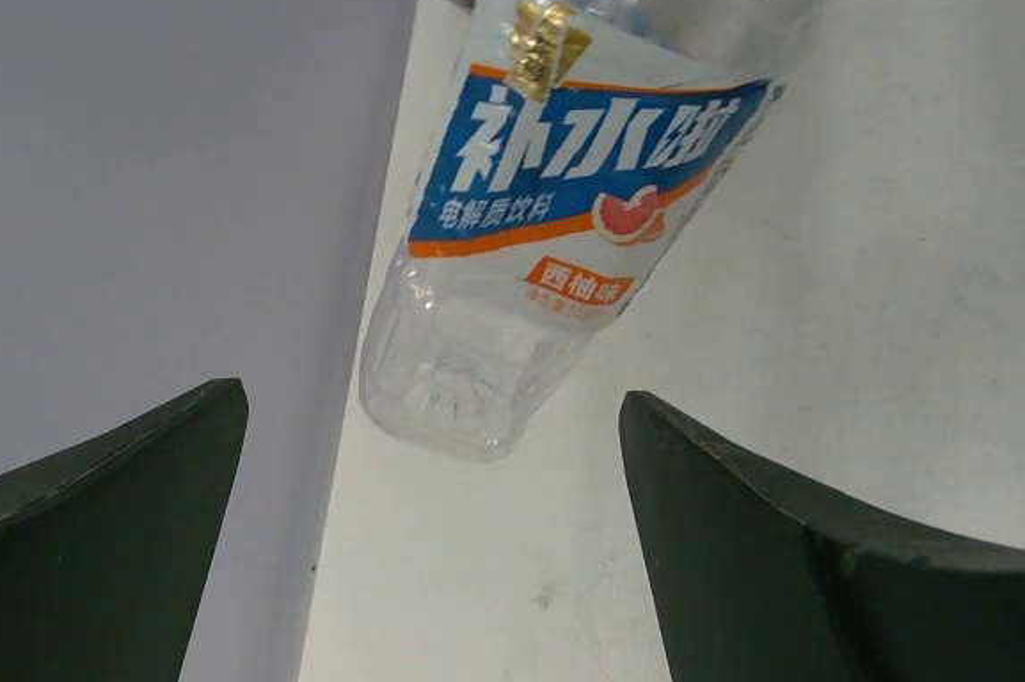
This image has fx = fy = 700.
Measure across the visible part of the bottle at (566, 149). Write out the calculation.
Physical span ≈ 5.6 cm
Edge pixels: (446, 110), (705, 195)
Span in pixels = sqrt((705 - 446)^2 + (195 - 110)^2) = 273 px
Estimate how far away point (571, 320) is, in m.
0.163
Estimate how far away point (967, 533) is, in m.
0.312
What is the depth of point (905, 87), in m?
0.383
